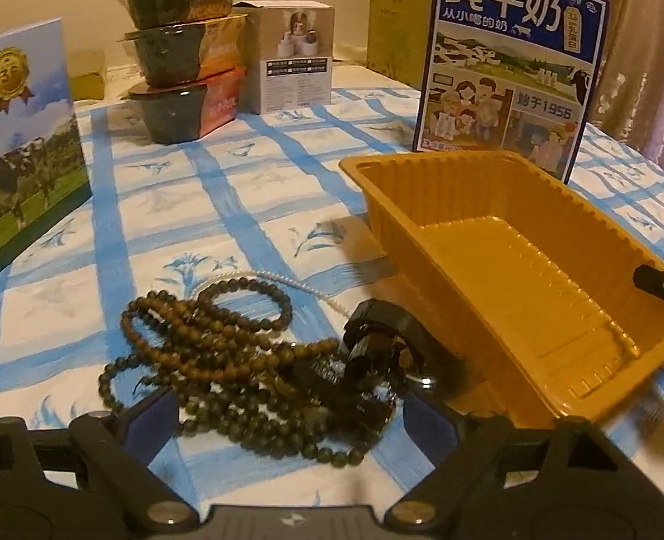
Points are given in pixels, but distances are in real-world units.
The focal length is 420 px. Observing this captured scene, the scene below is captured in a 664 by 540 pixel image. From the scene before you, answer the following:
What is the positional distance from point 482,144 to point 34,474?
55.9 cm

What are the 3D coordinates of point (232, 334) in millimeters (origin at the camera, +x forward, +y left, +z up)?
(241, 59, -38)

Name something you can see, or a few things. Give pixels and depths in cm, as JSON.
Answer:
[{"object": "blue-checked tablecloth", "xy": [247, 199], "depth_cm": 39.9}, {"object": "yellow tray", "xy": [515, 270], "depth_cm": 34.2}]

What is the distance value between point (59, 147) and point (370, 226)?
306 mm

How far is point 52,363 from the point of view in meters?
0.221

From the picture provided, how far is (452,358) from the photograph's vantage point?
0.793ft

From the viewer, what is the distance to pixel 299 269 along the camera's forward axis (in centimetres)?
32.0

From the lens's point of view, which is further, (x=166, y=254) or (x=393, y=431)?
(x=166, y=254)

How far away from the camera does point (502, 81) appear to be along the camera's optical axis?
454mm

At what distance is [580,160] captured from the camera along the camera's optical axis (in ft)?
2.071

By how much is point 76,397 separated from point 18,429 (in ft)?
0.535

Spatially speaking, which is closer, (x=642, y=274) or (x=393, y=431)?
(x=393, y=431)

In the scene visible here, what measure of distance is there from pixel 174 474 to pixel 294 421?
68mm

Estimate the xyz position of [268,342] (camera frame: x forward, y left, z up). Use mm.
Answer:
(247, 38, -44)

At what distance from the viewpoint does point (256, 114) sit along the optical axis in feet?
2.033

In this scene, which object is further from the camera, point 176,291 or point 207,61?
point 207,61

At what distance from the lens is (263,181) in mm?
433

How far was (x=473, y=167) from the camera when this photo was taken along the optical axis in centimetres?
38.1
